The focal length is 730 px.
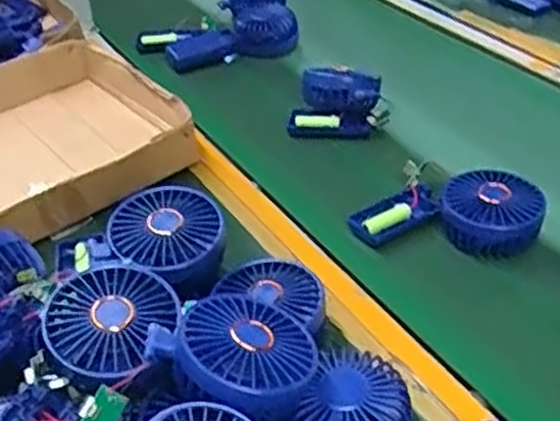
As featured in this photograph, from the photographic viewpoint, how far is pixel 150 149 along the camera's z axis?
70.8 centimetres

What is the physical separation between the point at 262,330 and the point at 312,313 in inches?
3.50

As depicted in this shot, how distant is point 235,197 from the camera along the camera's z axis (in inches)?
28.47

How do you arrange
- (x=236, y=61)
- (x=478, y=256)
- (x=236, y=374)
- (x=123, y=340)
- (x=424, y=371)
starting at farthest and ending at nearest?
(x=236, y=61) > (x=478, y=256) > (x=424, y=371) > (x=123, y=340) > (x=236, y=374)

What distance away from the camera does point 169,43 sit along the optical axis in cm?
101.8

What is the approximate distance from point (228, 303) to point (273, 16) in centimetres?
63.0

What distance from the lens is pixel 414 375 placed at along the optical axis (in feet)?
1.72

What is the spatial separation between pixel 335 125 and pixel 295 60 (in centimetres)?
21.4

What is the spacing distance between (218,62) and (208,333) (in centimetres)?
62.0

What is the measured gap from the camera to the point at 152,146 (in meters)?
0.71

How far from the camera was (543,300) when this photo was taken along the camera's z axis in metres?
0.60

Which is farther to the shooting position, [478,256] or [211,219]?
[478,256]

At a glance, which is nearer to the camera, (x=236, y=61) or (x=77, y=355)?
(x=77, y=355)

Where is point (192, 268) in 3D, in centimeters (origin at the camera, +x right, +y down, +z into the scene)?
(-6.5, 4.3, 54.0)

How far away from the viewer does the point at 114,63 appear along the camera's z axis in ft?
2.86

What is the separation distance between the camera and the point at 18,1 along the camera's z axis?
3.642ft

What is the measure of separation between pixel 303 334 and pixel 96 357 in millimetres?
131

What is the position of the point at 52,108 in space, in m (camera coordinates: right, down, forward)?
(-0.282, -0.126, 0.903)

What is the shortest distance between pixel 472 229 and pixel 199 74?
0.48 metres

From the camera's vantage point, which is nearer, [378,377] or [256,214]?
[378,377]

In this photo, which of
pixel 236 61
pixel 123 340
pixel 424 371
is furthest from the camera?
pixel 236 61

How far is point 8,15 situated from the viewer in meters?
1.08

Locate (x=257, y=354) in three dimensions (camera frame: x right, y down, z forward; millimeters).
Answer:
(-14, 87, 438)
